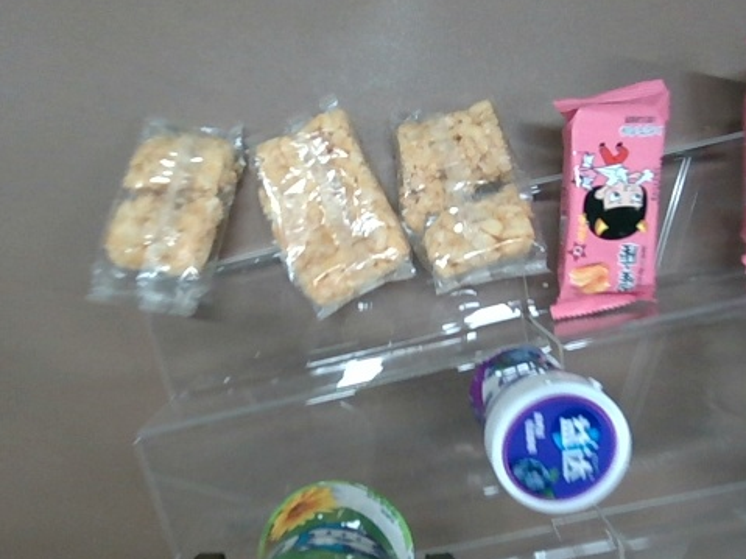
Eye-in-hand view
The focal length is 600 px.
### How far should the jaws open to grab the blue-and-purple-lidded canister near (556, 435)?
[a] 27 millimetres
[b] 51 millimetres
[b] 51 millimetres

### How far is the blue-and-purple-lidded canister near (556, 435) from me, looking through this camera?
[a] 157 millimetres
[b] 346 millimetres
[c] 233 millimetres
[c] 233 millimetres

